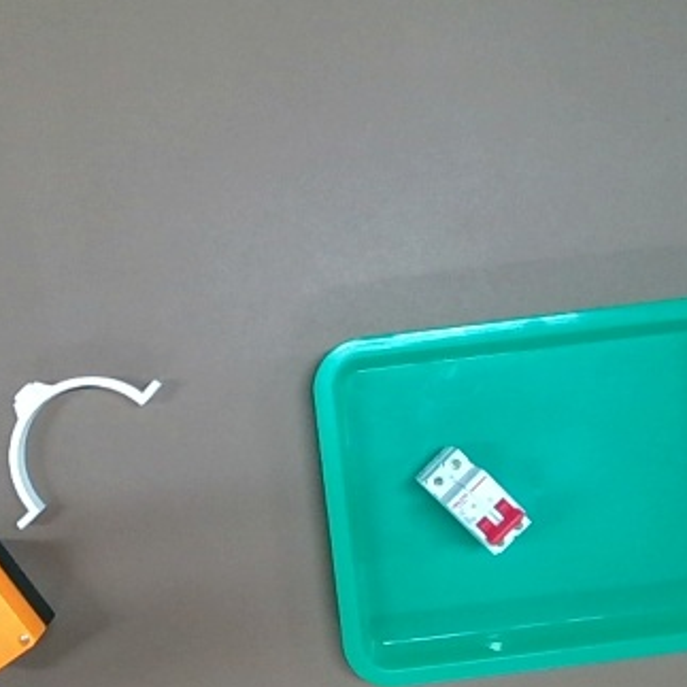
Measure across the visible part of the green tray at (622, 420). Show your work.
Actual size ≈ 26.2 cm
Opposite edges: (533, 317), (576, 661)
Apparent size = √((576 - 533)² + (661 - 317)²) = 347 px
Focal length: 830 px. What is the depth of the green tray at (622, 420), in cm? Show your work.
Distance from the camera = focal length × actual size / apparent size = 830 × 26.2 / 347 = 62.7 cm
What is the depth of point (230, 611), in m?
0.647
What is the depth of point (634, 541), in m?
0.635
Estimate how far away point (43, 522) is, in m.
0.637
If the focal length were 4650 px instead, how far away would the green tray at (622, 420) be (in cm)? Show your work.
Distance from the camera = focal length × actual size / apparent size = 4650 × 26.2 / 347 = 351.1 cm
